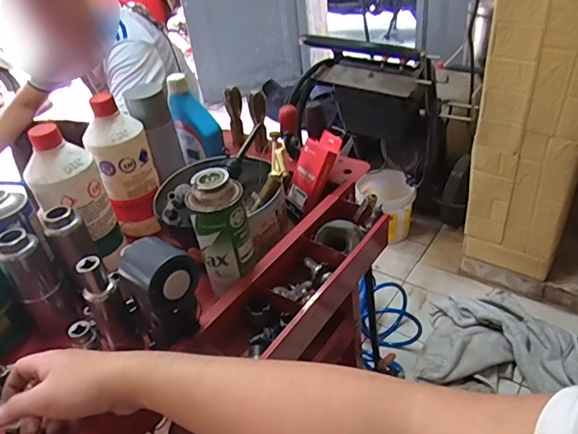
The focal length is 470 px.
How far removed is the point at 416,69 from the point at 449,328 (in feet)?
2.42

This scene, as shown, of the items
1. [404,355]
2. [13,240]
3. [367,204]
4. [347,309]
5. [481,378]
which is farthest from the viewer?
[404,355]

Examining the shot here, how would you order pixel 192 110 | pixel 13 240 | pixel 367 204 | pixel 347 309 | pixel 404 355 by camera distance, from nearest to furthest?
pixel 13 240 → pixel 367 204 → pixel 192 110 → pixel 347 309 → pixel 404 355

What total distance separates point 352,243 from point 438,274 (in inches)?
41.19

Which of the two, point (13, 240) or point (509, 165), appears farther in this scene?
point (509, 165)

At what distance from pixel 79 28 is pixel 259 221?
1.16m

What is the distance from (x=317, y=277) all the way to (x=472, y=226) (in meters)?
0.99

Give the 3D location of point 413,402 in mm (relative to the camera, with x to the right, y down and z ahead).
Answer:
(80, 120, 305)

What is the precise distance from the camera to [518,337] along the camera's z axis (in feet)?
4.11

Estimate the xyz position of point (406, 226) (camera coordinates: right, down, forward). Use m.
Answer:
(0.423, 0.035, 1.711)

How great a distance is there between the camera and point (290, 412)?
0.34 metres

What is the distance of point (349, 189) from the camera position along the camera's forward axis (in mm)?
747

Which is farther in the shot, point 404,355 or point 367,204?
point 404,355

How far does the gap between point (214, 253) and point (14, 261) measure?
235 millimetres

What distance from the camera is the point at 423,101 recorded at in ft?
4.56

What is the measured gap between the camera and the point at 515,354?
1.24 meters

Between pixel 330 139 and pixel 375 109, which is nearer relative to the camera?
pixel 330 139

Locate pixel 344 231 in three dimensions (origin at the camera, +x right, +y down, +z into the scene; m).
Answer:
(0.075, 0.019, 0.642)

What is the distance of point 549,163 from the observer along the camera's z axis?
1199mm

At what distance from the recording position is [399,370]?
43.79 inches

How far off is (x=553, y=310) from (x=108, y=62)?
4.848 ft

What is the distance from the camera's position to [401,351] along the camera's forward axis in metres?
1.34

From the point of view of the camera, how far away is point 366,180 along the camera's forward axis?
1.81m
